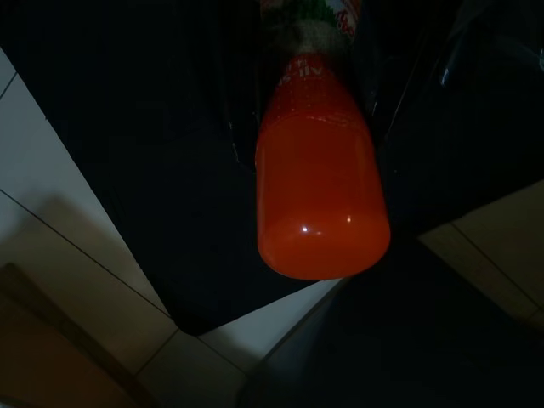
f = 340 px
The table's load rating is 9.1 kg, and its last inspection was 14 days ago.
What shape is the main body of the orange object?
Rounded, roughly cylindrical

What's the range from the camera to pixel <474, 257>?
roughly 74.1 cm

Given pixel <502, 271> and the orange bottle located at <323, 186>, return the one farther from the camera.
pixel <502, 271>

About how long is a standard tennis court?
A standard tennis court is about 23.8 metres (78 feet) long.

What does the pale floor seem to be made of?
It seems to be made of ceramic tiles.

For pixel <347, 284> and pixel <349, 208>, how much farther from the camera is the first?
roughly 64.9 cm

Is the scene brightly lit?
No, it is quite dark.

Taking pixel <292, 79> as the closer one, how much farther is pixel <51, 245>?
roughly 65.3 cm

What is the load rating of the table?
9.1 kg

